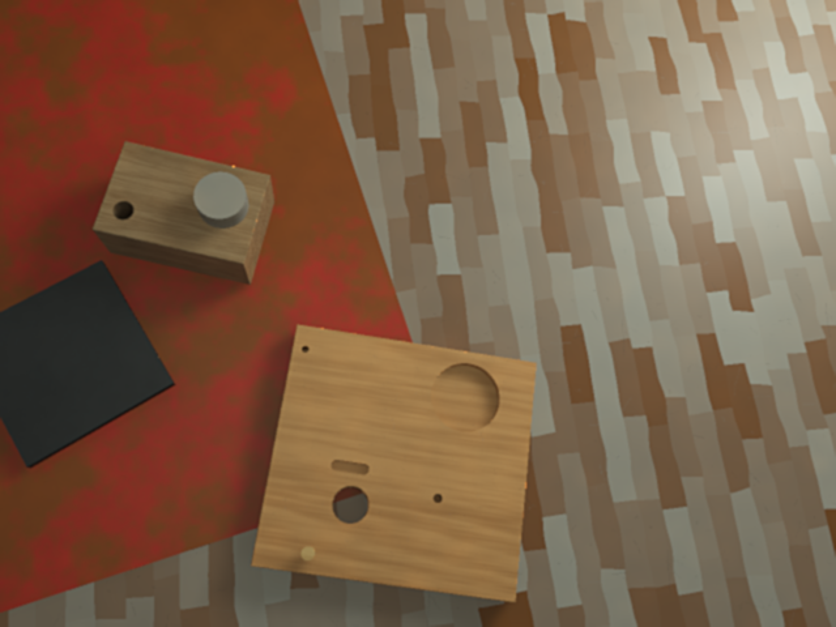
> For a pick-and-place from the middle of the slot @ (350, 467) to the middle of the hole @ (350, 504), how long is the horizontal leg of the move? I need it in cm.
2.5
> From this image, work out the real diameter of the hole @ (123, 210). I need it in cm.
1.4
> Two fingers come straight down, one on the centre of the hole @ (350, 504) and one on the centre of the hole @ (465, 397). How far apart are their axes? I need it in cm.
10.8
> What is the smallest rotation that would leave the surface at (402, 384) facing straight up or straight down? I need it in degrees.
0
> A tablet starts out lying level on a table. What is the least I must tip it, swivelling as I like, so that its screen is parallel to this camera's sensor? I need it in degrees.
18
